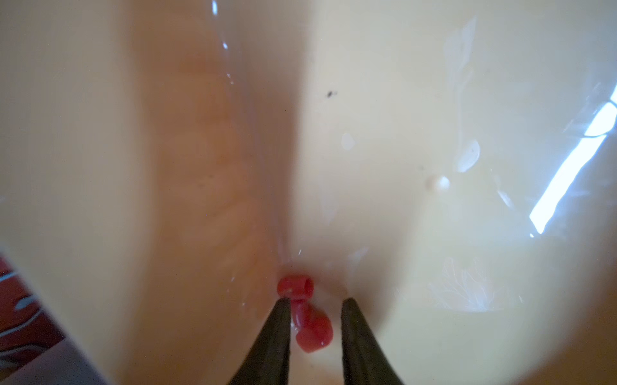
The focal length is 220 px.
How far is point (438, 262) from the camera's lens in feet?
0.256

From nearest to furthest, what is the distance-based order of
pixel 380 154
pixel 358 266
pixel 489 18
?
pixel 489 18 < pixel 380 154 < pixel 358 266

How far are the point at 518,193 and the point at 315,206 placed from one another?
0.207ft

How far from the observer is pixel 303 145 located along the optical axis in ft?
0.261

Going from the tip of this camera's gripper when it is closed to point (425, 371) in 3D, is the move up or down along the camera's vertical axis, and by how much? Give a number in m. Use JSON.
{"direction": "down", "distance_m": 0.031}

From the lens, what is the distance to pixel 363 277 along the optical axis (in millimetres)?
94

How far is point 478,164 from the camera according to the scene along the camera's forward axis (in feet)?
0.201

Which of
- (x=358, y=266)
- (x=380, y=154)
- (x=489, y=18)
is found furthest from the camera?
(x=358, y=266)

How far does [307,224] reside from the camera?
0.094 metres

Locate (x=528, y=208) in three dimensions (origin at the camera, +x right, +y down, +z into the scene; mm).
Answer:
(61, 6, 61)

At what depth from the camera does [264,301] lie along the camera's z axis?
102 millimetres

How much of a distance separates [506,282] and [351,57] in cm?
8.4

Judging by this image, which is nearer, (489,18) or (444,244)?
(489,18)

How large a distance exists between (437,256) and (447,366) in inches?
2.19

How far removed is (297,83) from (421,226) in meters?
0.062

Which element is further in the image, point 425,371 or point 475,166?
point 425,371

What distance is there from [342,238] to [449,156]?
48 millimetres

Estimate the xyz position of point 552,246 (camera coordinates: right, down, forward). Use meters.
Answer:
(0.069, 0.016, 0.062)

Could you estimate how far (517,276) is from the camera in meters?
0.069

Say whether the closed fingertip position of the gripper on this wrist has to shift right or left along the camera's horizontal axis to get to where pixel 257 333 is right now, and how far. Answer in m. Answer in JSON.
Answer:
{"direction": "left", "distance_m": 0.025}

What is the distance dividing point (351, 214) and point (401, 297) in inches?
1.60

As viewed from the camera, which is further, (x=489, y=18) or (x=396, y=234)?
(x=396, y=234)

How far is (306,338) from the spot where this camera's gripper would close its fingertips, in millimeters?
22

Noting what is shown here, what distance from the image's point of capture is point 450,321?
0.086m

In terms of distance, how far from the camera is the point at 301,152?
0.267 ft

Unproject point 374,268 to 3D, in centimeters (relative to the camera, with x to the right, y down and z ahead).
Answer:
(2.6, 3.2, 9.0)

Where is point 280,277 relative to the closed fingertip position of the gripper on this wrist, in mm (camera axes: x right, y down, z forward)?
(-15, -7, 14)
